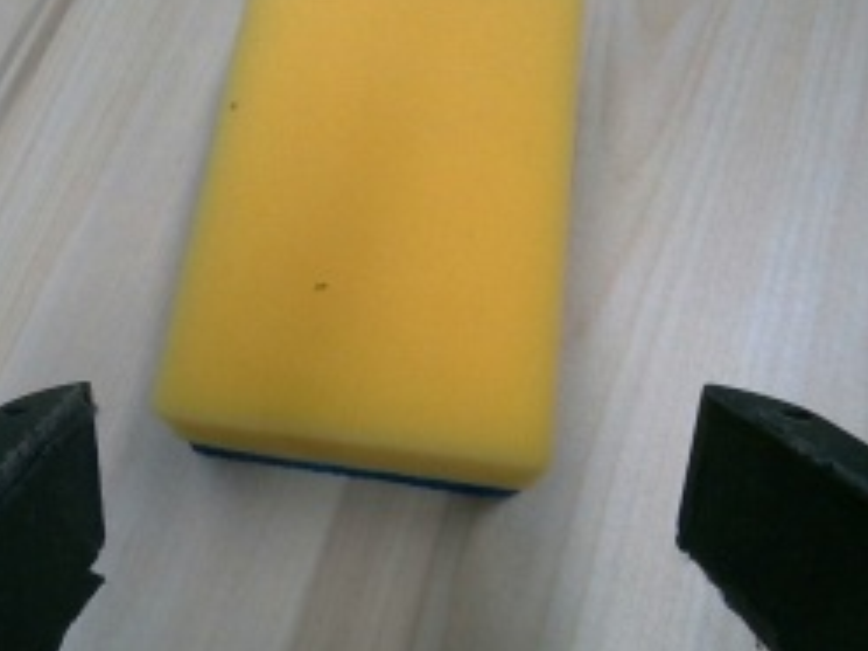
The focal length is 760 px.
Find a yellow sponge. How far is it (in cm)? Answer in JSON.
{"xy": [358, 358], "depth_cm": 13.1}
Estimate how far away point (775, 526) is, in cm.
8.1
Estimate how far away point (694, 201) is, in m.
0.174
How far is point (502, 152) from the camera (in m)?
0.141
